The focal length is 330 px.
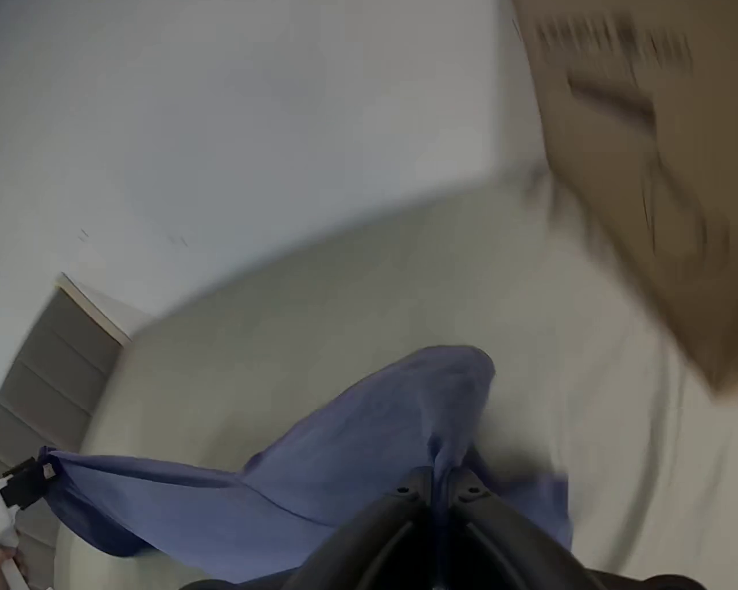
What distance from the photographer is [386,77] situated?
55.4 cm

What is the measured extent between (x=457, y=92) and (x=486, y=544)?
0.699 meters

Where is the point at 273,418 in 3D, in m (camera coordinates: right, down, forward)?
(-0.123, 0.148, 0.380)

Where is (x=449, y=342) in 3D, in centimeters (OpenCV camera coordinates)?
(8.6, 5.1, 33.8)

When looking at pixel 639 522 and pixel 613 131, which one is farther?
pixel 613 131

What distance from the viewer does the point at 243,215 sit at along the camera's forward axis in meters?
0.764

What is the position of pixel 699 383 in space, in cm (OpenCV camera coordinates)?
(28.2, 6.9, 17.2)

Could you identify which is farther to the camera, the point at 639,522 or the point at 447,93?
the point at 447,93

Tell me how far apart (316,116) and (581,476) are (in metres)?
0.714

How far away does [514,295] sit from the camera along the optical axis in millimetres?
344

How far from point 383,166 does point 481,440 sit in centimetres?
59.5

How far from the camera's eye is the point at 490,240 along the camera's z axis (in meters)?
0.432

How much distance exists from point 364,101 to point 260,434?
605mm

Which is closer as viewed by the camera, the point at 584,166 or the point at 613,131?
the point at 613,131

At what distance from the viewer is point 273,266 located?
688 millimetres

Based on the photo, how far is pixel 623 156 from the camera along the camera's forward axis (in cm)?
26.9

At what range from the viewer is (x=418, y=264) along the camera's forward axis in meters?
0.462

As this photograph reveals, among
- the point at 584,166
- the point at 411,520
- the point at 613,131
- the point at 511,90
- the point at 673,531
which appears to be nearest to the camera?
the point at 411,520

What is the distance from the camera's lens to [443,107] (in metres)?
0.586

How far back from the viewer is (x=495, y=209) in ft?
1.581

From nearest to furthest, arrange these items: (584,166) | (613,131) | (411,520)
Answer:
(411,520), (613,131), (584,166)

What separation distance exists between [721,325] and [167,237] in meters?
1.075

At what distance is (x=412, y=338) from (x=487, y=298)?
99mm
